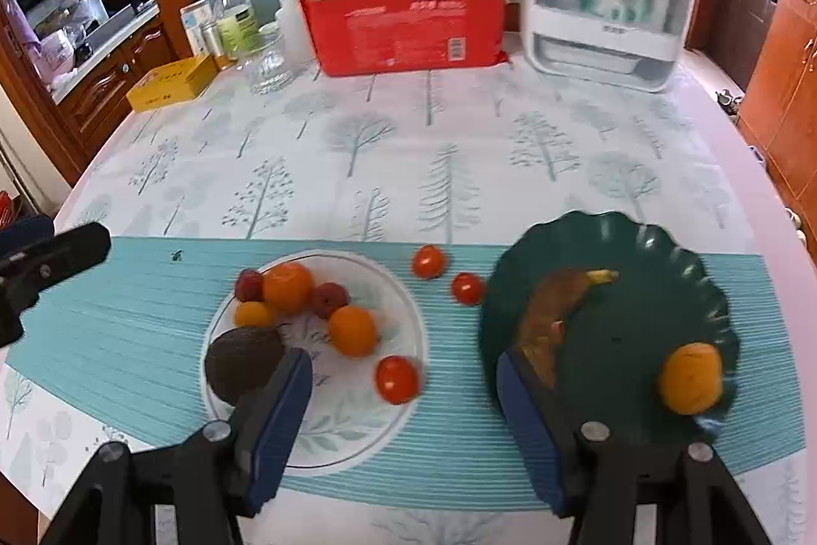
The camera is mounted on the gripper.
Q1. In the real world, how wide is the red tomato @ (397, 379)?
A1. 3.2 cm

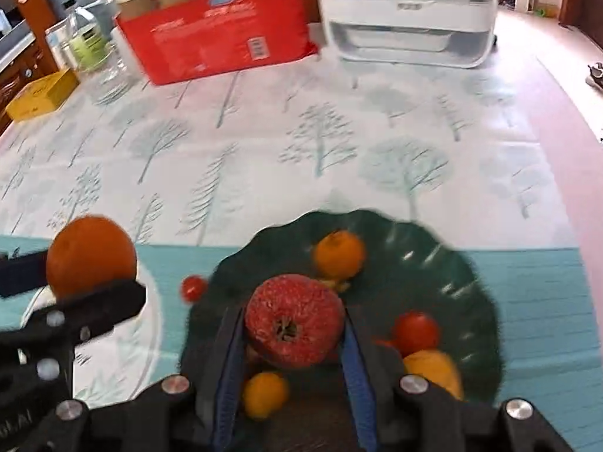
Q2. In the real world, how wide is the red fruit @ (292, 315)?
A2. 3.0 cm

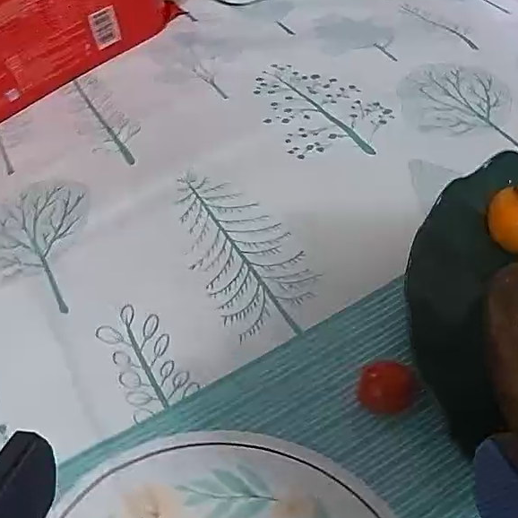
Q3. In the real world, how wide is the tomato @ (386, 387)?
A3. 2.9 cm

